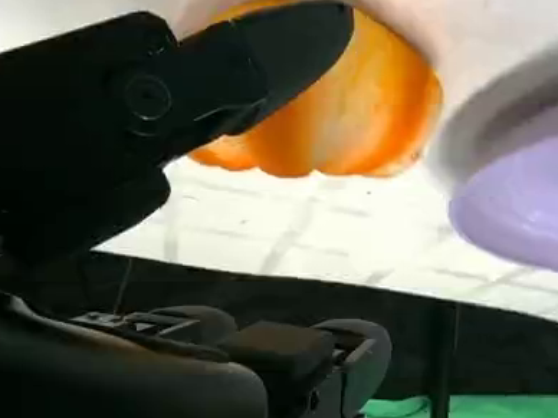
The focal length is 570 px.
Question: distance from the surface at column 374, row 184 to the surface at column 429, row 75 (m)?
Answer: Roughly 0.119 m.

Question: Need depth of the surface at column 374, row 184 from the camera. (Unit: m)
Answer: Roughly 0.318 m.

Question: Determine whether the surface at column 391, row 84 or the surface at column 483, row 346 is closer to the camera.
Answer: The surface at column 391, row 84.

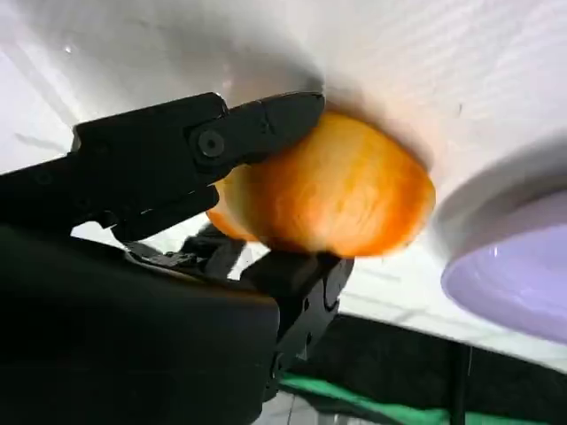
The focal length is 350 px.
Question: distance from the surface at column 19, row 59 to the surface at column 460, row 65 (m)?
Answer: Roughly 0.184 m.

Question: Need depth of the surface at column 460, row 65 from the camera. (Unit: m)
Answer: Roughly 0.105 m.

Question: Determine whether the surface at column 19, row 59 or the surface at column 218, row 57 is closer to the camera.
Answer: The surface at column 218, row 57.

